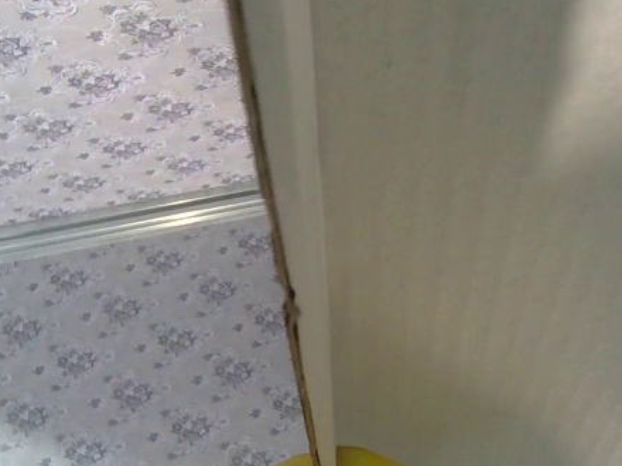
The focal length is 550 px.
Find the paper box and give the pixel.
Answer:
(506, 216)

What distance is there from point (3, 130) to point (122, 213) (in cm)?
21.0

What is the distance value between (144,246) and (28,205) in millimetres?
155

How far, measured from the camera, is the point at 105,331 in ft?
2.401

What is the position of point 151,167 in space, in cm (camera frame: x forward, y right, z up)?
(71.5, -20.2, 8.3)

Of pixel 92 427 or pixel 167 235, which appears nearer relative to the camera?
pixel 92 427

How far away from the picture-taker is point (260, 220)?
0.813 meters

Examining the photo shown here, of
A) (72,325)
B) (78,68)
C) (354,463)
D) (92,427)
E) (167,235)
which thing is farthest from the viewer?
(167,235)

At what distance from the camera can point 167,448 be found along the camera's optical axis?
0.670 m

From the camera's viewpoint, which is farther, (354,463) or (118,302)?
(118,302)

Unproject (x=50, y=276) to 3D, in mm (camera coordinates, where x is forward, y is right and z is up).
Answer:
(761, -358, -60)

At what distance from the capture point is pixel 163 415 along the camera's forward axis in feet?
2.255

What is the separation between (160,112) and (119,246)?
0.244 m

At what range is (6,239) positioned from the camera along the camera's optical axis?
2.476 ft

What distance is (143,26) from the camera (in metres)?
0.514

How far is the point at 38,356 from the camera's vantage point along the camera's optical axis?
713mm

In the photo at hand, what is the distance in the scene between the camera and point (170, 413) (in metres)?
0.689

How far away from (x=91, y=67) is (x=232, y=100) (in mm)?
153
